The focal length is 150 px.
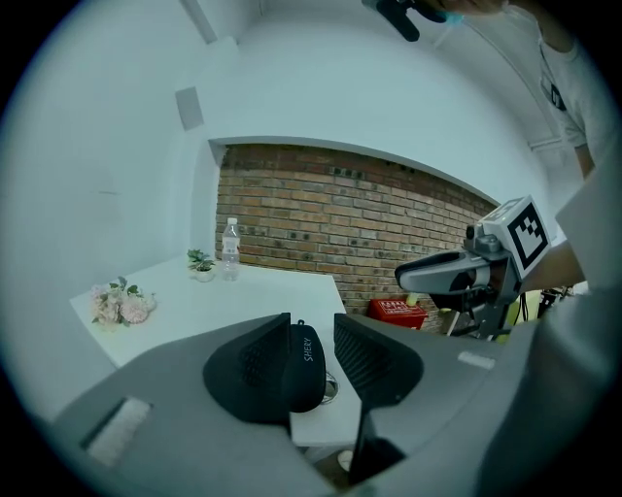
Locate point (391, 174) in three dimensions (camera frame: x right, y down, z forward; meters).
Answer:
(0.488, -0.449, 0.798)

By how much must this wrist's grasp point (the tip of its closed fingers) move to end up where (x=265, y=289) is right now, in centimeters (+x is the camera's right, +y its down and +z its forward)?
(-16.8, 9.6, 36.4)

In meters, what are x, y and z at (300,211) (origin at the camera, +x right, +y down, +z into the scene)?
(-0.069, -0.200, 0.821)

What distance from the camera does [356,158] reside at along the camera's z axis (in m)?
0.778

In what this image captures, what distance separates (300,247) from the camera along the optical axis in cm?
85.4

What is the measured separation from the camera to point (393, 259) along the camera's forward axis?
0.888 metres

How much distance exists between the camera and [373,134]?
0.623 m

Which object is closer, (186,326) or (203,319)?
(186,326)

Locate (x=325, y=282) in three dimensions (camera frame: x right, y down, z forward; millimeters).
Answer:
(51, 153, 595)

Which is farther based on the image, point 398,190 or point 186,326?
point 398,190

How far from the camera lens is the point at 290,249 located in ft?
2.804

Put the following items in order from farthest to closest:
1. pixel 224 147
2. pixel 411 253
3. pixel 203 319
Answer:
pixel 411 253, pixel 224 147, pixel 203 319

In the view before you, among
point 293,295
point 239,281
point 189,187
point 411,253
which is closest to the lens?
point 293,295

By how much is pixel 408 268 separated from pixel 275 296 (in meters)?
0.387

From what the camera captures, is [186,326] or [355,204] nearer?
[186,326]

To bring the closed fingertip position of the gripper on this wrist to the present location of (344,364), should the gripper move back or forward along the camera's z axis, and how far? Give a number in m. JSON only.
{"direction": "back", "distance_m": 0.031}

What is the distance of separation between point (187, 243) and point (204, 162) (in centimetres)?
44.4

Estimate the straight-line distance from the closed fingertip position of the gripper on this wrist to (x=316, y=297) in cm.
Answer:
37.9

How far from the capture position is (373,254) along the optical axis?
87.7cm

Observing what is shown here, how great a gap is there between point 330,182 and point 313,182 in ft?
0.330

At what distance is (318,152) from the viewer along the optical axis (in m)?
0.768

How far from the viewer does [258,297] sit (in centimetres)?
41.9

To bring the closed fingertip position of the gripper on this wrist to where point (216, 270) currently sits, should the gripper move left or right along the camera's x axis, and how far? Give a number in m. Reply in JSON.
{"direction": "left", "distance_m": 0.414}

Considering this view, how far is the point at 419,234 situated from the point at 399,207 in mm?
241

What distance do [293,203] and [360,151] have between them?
1.538 feet

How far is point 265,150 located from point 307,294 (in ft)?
2.684

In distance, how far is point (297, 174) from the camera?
2.579 ft
